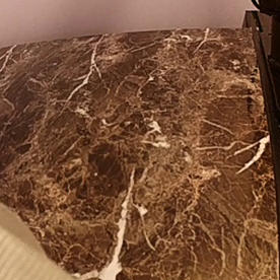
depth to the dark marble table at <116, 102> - 38.6 centimeters
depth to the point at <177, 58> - 44.8 centimeters
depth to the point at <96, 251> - 23.5 centimeters
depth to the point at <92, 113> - 37.5 centimeters
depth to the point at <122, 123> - 35.1 centimeters
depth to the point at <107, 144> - 32.7 centimeters
